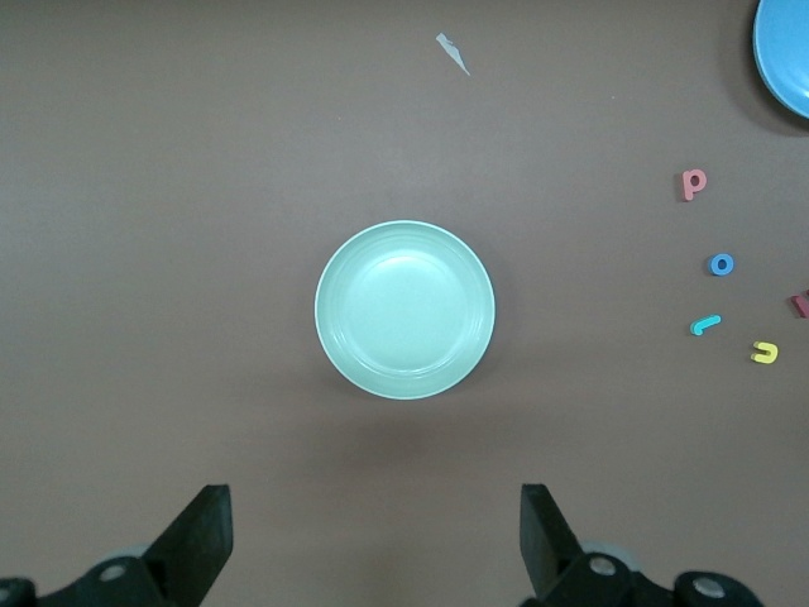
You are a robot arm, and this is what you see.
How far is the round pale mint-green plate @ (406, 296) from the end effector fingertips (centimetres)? 39.7 centimetres from the fingertips.
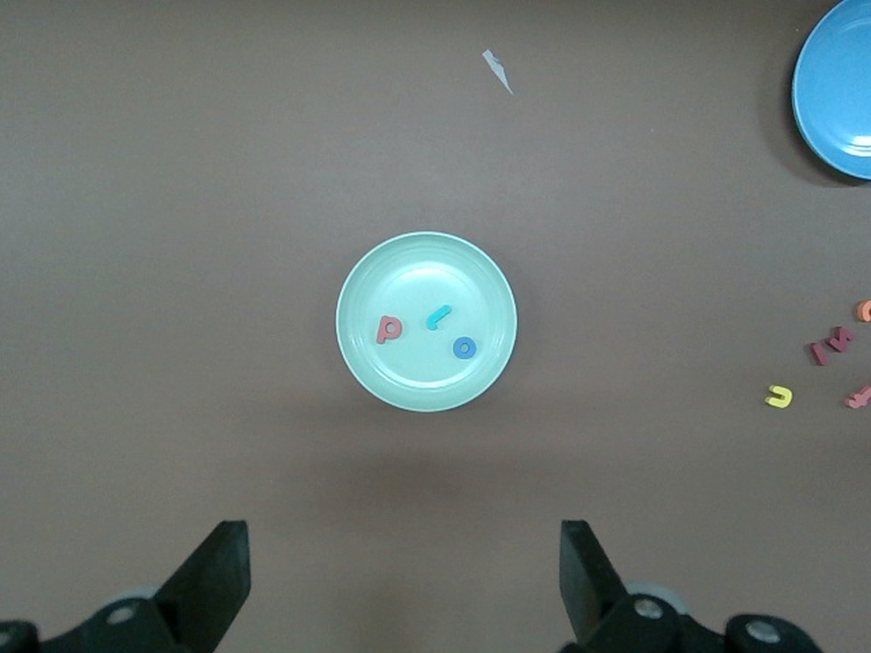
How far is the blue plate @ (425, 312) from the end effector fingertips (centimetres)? 43.8 centimetres from the fingertips.
